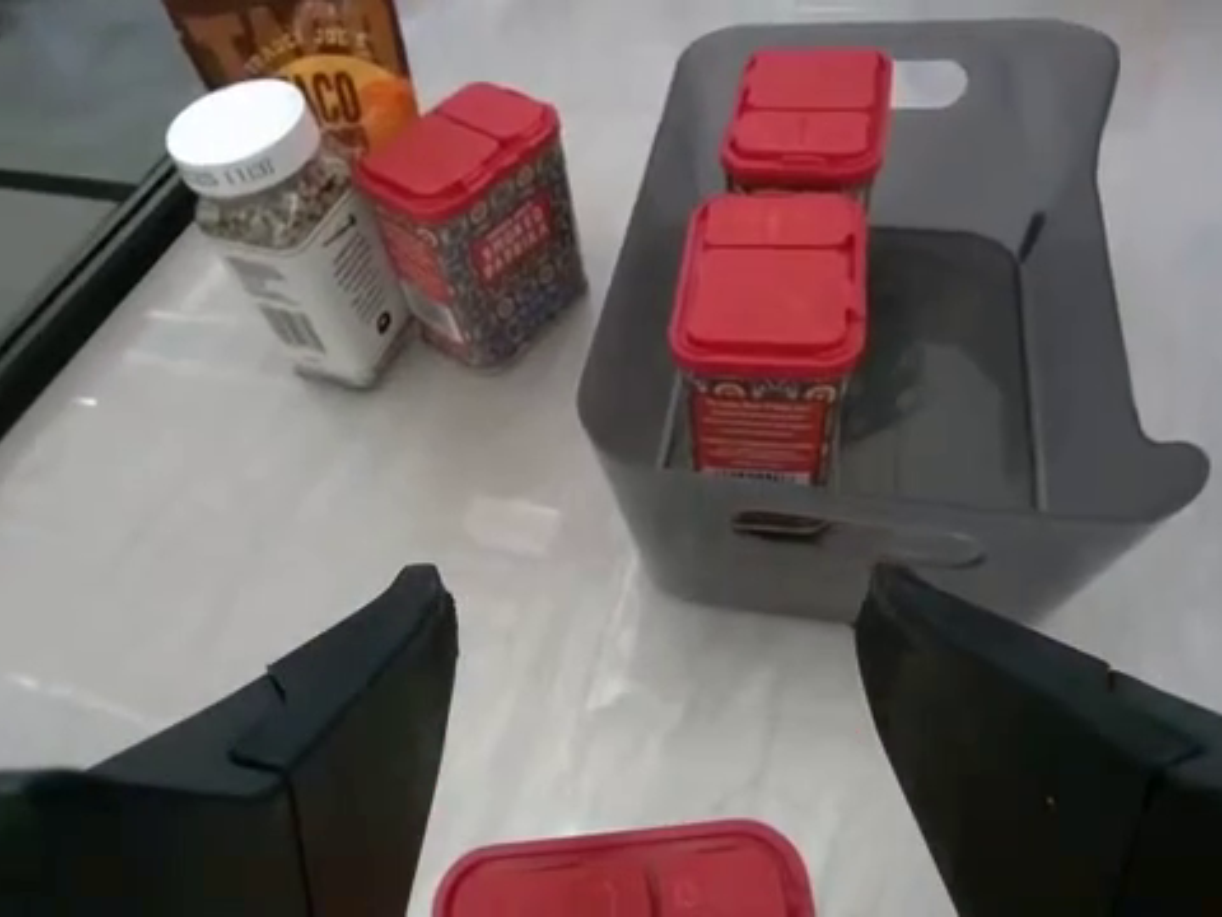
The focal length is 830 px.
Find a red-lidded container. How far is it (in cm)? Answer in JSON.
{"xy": [622, 874], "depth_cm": 13.8}
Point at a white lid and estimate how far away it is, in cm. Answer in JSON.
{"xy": [240, 136], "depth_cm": 27.7}
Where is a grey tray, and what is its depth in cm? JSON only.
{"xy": [1080, 485], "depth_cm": 26.1}
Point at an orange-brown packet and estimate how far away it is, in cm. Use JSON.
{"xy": [288, 39], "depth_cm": 33.2}
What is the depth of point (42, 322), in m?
0.391
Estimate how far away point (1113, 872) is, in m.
0.062
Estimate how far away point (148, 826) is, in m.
0.043
